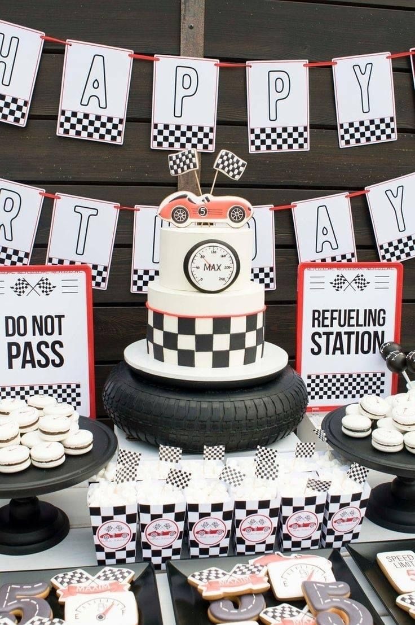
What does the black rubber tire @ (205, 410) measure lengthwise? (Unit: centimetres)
I make the black rubber tire @ (205, 410) about 35 centimeters.
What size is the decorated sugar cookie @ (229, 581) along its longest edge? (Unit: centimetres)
11 centimeters or so.
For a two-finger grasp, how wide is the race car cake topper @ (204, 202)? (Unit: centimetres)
About 15 centimeters.
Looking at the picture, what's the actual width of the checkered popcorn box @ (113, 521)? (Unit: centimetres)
That'd be about 7 centimeters.
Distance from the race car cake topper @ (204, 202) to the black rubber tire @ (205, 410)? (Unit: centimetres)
39 centimeters
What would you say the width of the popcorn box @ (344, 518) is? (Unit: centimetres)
7 centimeters, roughly.
